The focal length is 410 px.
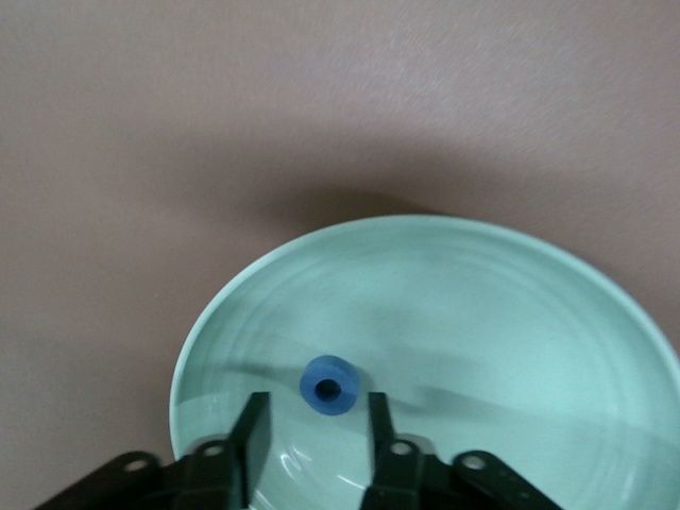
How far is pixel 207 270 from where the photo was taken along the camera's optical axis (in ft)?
0.58

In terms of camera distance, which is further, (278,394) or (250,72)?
(278,394)

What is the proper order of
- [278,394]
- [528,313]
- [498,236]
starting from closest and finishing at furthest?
1. [498,236]
2. [528,313]
3. [278,394]

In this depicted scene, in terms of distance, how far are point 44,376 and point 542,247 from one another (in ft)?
0.78

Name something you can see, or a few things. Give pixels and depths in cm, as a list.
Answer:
- green plate [425,228]: 14.1 cm

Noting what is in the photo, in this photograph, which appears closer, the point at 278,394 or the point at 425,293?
the point at 425,293

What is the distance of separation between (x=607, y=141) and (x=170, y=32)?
0.529 ft

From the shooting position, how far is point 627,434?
15.8cm

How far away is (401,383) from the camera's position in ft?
0.57

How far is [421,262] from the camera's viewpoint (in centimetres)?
15.6

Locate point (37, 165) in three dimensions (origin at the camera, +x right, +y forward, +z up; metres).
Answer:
(-0.131, 0.174, 0.040)

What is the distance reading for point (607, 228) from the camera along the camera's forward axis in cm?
14.9

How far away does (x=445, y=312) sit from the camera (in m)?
0.16

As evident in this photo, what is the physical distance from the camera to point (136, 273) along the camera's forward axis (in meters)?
0.18

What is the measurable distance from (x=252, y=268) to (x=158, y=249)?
0.193 ft

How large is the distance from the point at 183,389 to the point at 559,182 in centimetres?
16.5

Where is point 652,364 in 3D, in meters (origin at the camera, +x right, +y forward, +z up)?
(0.106, 0.140, -0.036)

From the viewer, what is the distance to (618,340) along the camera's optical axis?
145 millimetres
